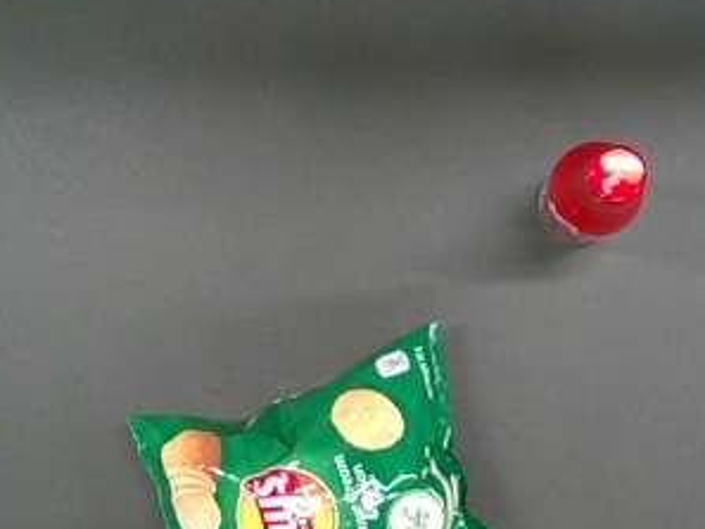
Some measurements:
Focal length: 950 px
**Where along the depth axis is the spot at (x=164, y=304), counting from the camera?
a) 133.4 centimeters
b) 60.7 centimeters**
b

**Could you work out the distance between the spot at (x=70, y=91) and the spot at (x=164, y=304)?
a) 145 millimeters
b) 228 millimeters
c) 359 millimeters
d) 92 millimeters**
a

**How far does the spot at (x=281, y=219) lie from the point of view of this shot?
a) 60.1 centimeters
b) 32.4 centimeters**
a

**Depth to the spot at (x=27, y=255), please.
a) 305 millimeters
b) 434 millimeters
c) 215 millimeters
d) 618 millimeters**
d

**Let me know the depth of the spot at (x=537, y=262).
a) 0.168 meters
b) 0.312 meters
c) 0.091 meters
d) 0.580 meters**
d

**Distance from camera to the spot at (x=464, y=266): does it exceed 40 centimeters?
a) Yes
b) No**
a

